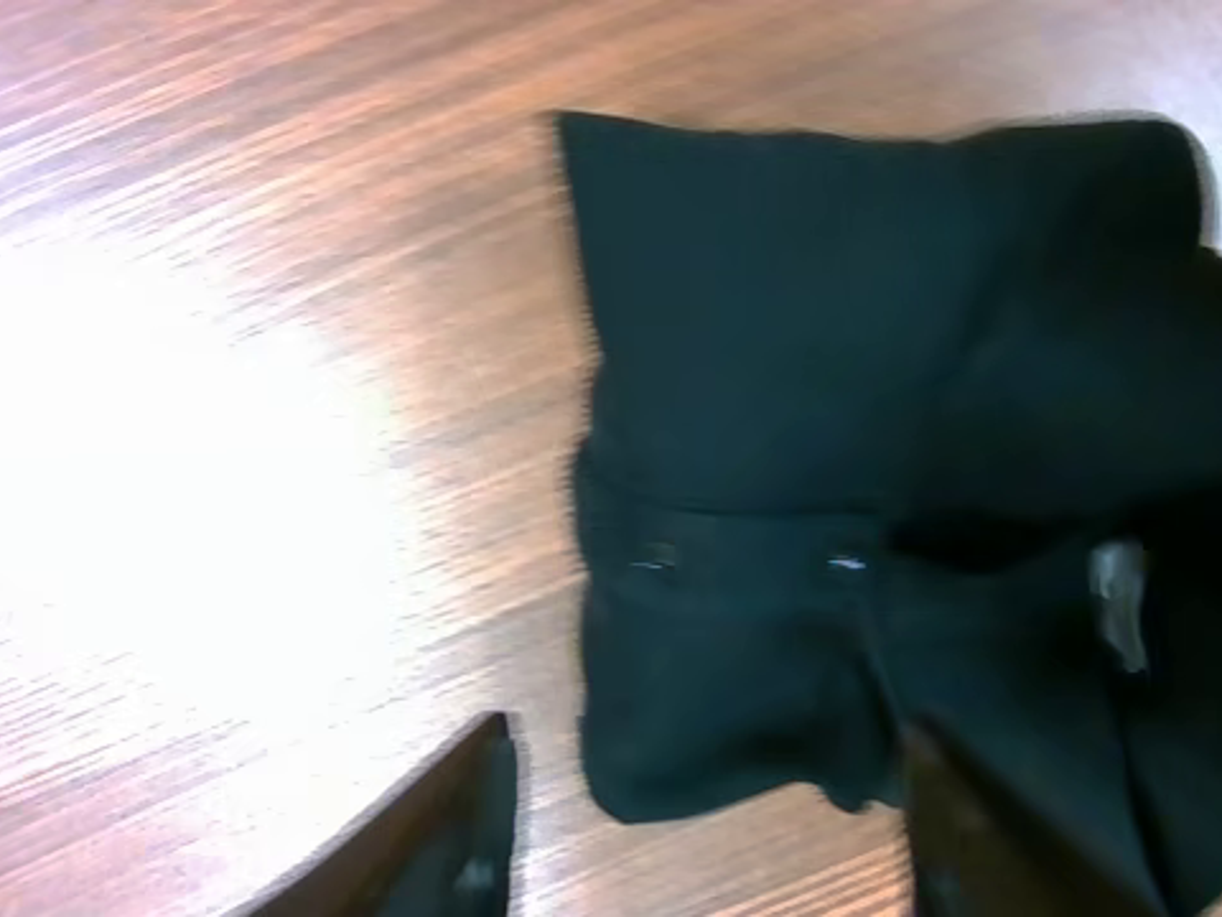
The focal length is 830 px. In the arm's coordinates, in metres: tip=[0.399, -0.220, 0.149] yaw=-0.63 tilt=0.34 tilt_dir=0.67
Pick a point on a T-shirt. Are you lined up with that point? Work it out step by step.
T-shirt: at (869, 383)
Going straight down, the gripper lands at: (664, 508)
Offset right in the image ≈ 0.060 m
Offset up in the image ≈ 0.038 m
Image right, in the arm's axes = (cos(yaw), sin(yaw)) = (cos(-0.63), sin(-0.63)) = (0.808, -0.589)
Image up, in the arm's axes = (-sin(yaw), cos(yaw)) = (0.589, 0.808)
Move = offset right · image right + offset up · image up = 0.060 · (0.808, -0.589) + 0.038 · (0.589, 0.808) = (0.071, -0.005) m
Target = tip + move = (0.399, -0.220) + (0.071, -0.005) = (0.470, -0.225) m
Length of the move = √(0.071² + (-0.005)²) = 0.071 m
Lined up (within 0.02 m)? 0.071 ≥ 0.02, so no
